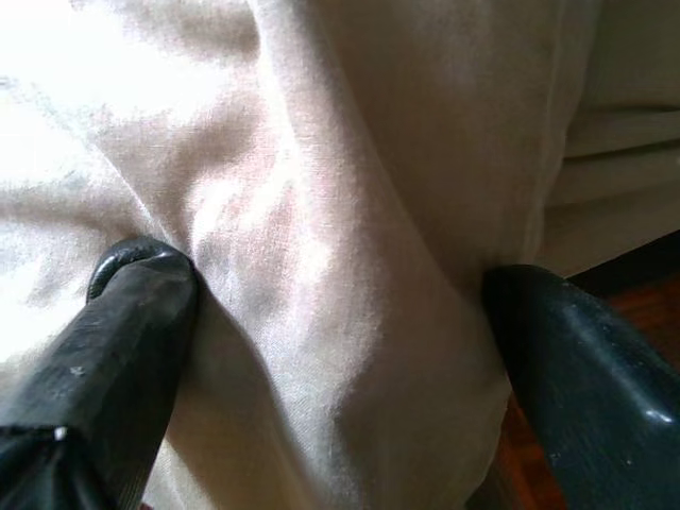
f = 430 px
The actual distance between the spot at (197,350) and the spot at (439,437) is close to 54 mm.
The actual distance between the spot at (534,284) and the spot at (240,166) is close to 59 mm.
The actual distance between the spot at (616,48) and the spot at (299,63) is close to 74 mm.
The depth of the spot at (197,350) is 89 mm.
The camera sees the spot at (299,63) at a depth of 64 mm.
